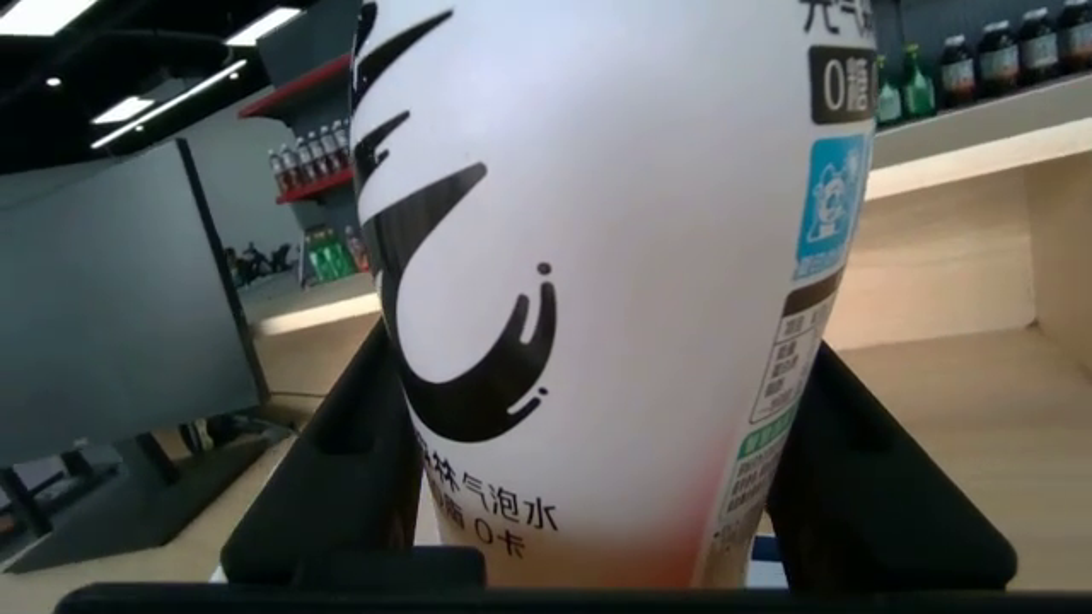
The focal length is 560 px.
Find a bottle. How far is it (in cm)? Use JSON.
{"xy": [596, 292], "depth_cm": 6.1}
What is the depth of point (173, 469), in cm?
71.4
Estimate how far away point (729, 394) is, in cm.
6.8
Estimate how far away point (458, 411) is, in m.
0.074
